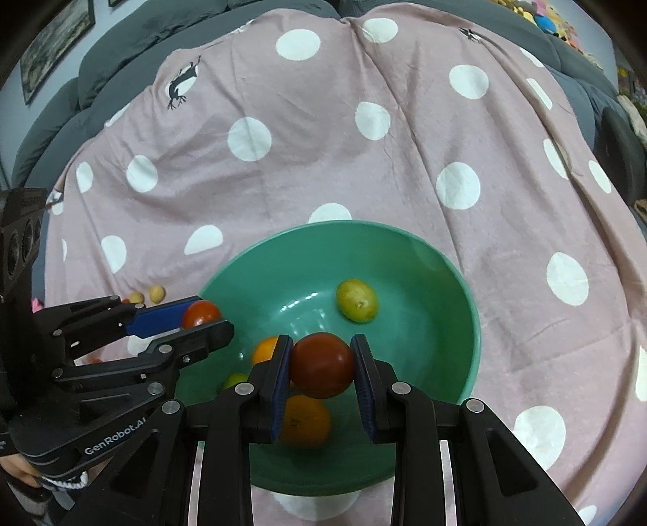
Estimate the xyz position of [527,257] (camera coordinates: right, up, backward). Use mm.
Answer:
(247, 25, -226)

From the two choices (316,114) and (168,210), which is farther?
(168,210)

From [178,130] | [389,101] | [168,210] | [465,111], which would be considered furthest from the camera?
[168,210]

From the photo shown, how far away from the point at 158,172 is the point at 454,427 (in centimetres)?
46.6

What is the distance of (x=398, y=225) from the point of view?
330 millimetres

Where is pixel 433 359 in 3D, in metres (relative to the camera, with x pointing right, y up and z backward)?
(0.088, -0.065, -0.176)

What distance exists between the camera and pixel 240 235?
0.377m

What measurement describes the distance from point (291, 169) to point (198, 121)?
17.3cm

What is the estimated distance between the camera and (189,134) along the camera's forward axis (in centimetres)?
30.0

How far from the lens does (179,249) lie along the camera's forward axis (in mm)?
367

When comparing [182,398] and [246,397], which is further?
[182,398]

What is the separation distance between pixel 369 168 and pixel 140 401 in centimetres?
39.3

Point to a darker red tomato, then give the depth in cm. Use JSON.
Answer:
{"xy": [322, 364], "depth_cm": 10.1}

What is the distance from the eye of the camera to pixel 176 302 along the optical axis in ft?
0.476

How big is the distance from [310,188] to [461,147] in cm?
24.2

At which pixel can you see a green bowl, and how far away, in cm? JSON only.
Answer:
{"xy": [457, 291], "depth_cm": 14.6}

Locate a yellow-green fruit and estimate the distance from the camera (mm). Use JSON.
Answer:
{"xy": [357, 300], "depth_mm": 216}

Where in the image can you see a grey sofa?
[121,53]

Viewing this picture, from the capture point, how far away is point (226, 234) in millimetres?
381

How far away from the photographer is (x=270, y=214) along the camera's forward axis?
38.2 centimetres

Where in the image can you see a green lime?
(235, 380)

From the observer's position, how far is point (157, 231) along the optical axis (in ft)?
1.215
